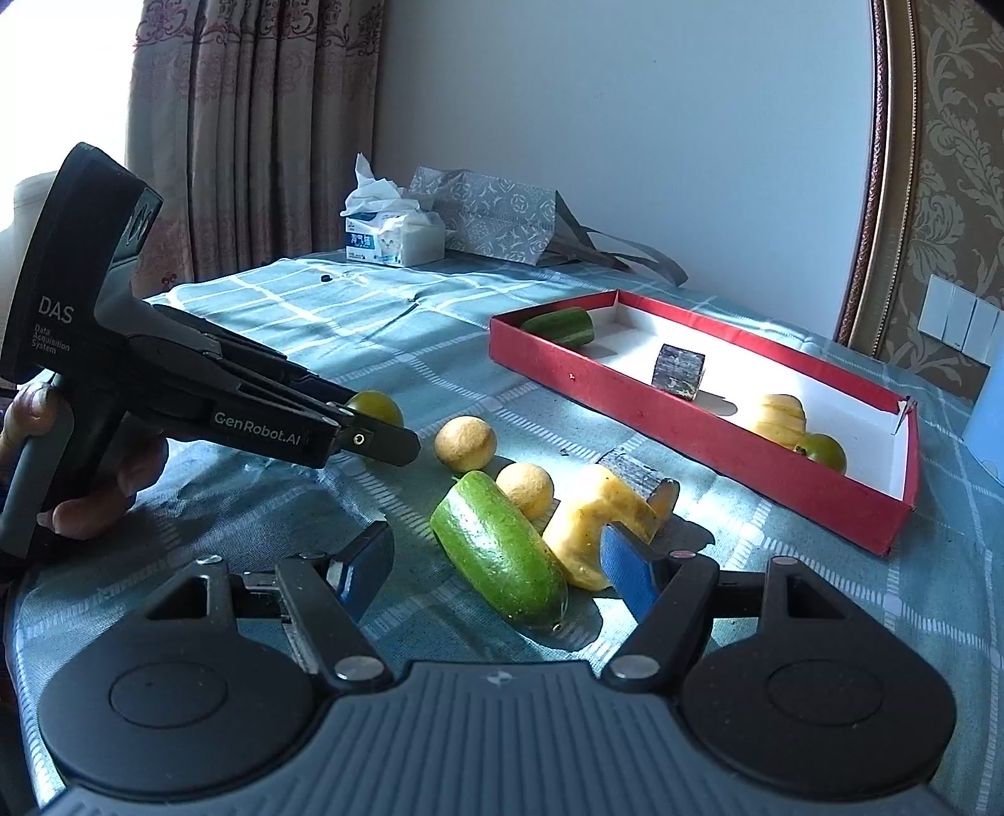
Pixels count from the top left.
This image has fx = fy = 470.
[request] Find the true width of the yellow fruit near (465, 443). Roughly is fine.
[reply] 3 cm
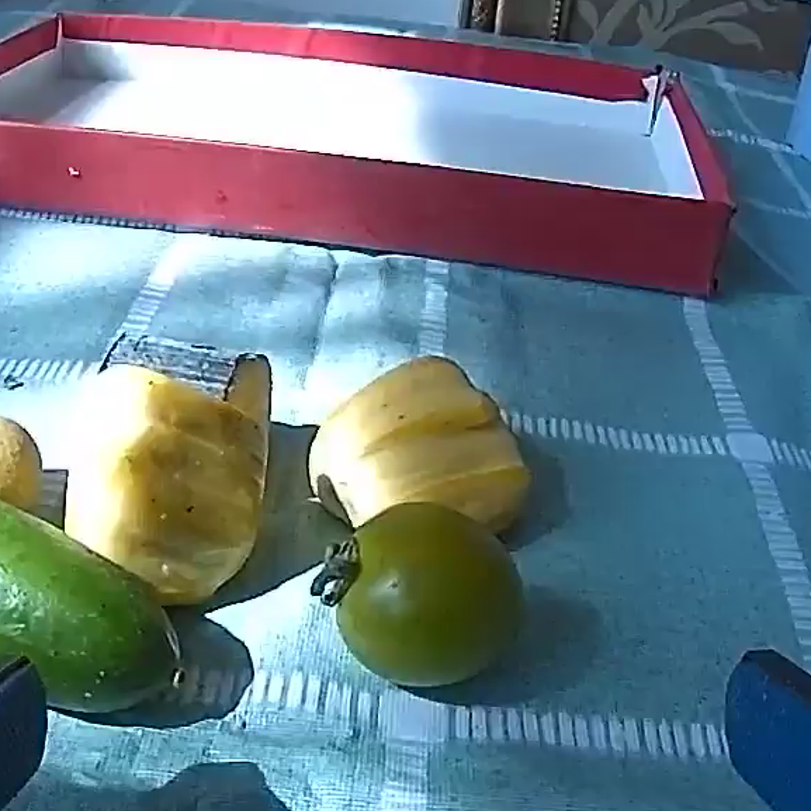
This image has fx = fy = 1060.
[request] Find the true width of the green tomato near (425, 589). Roughly is fine.
[reply] 3 cm
